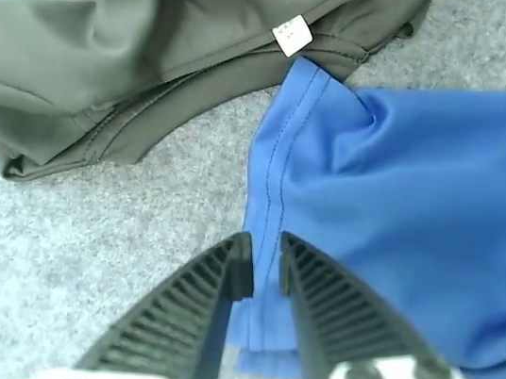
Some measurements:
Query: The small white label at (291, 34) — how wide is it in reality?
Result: 1.4cm
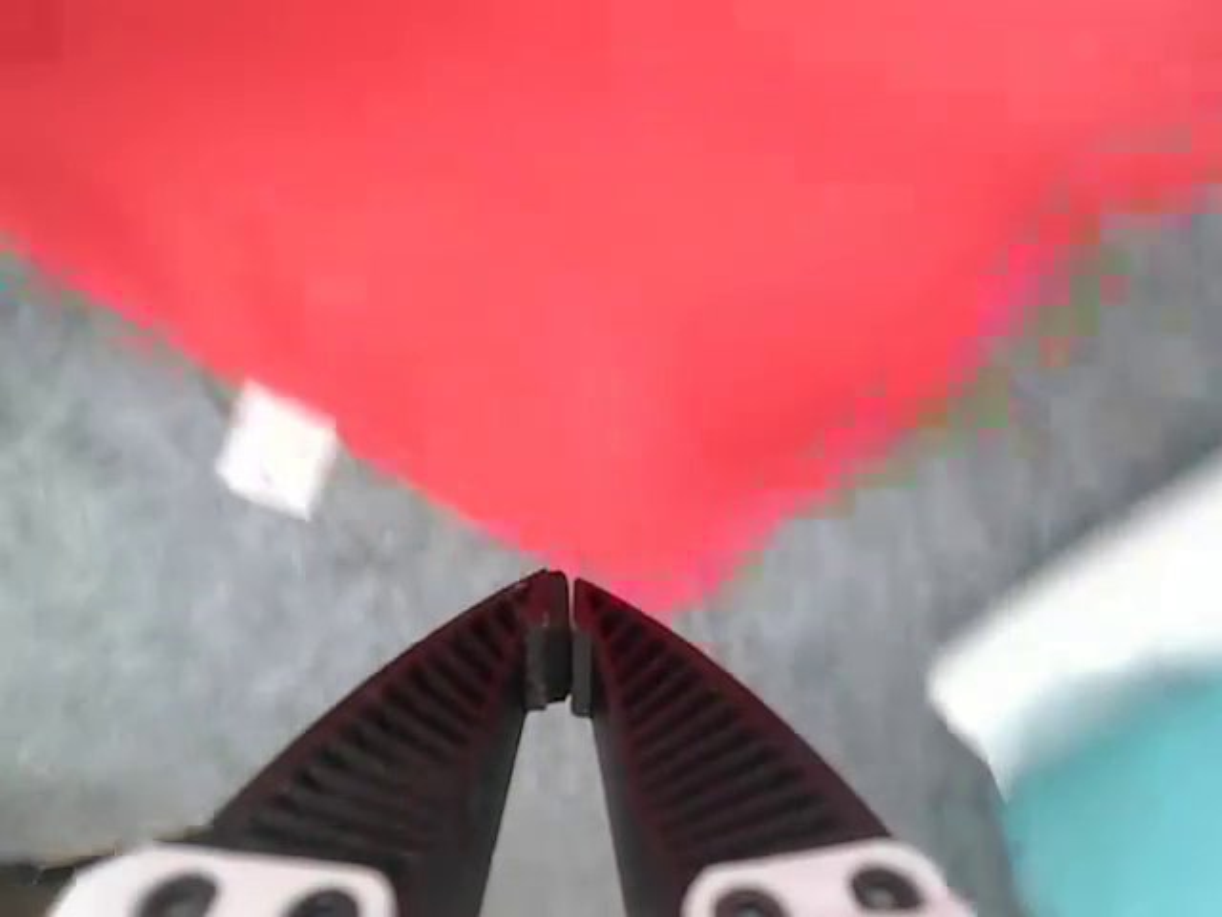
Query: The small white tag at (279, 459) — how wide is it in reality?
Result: 2.2cm
